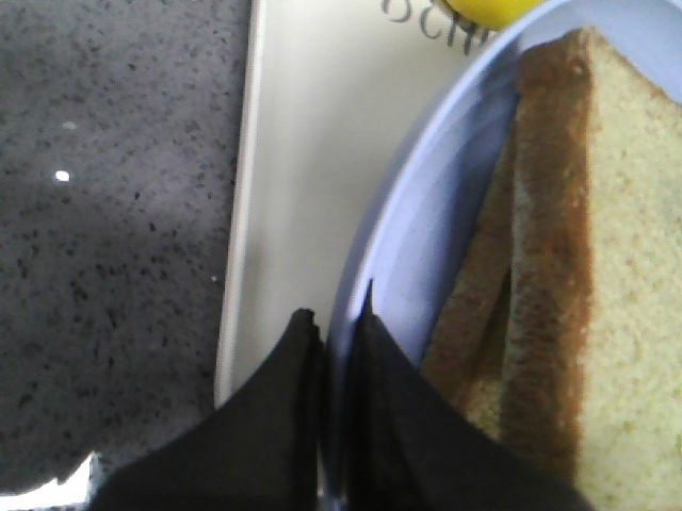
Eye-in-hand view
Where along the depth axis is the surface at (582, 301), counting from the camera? 12 cm
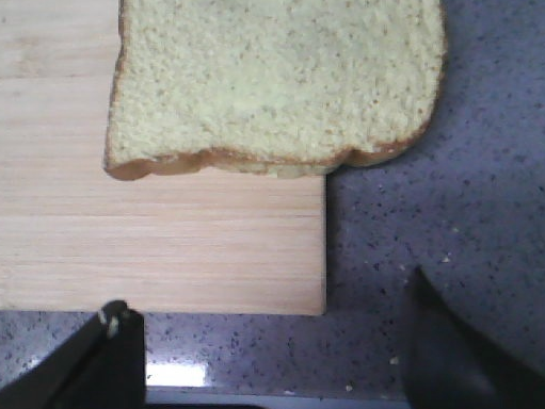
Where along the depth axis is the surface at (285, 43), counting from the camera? 22 cm
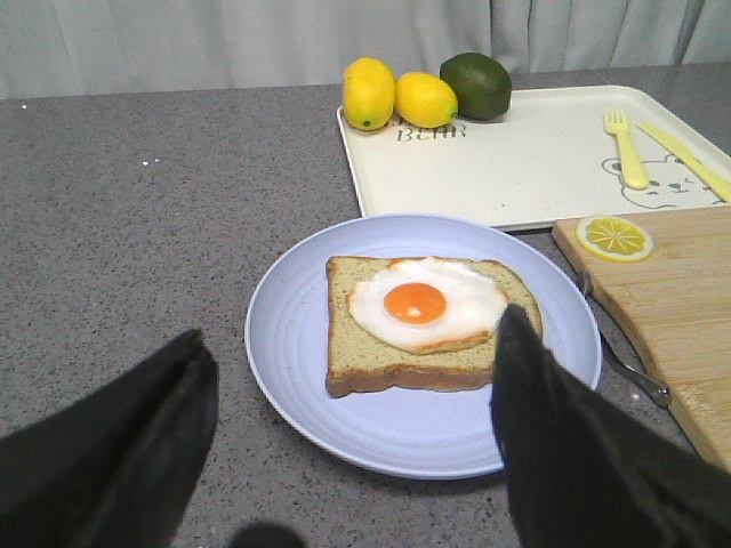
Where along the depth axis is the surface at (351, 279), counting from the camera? 40 cm
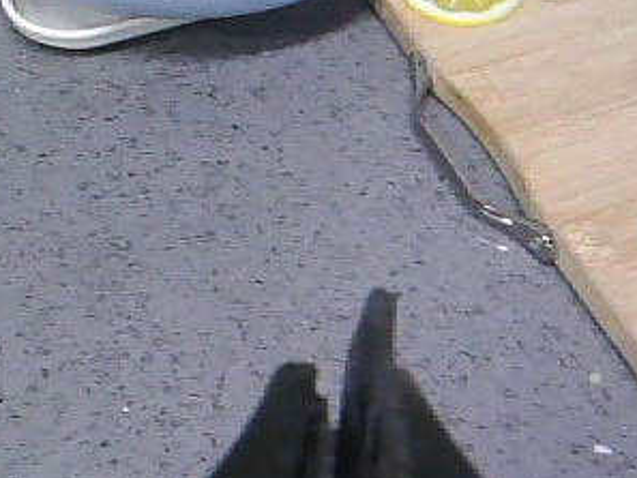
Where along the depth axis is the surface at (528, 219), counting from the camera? 40 cm
